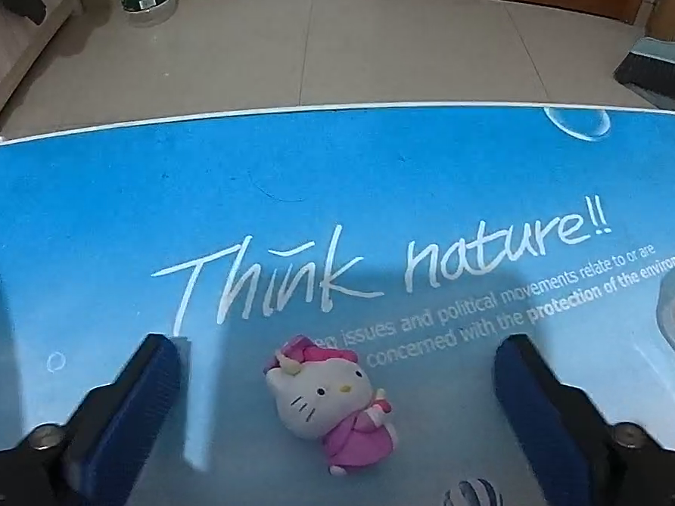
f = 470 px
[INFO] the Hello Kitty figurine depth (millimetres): 98
